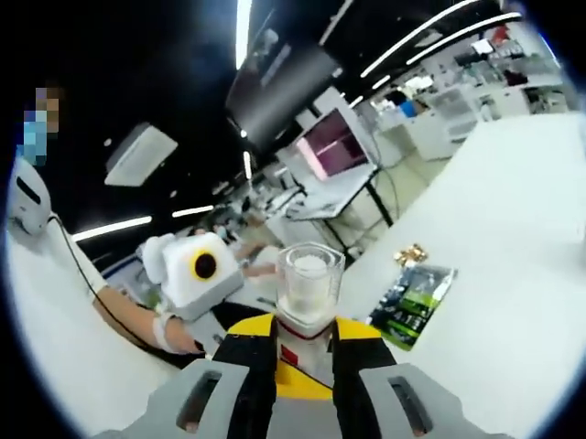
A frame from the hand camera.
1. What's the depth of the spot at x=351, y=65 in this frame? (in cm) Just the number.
323.5
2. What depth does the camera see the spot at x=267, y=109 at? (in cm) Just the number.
63.6
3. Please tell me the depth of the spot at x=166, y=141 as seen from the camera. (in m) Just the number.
1.788
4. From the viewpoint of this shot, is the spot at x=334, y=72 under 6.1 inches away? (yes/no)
no
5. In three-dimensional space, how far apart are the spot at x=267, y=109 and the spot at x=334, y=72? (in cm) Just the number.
33.8
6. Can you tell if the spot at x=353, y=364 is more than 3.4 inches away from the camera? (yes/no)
no
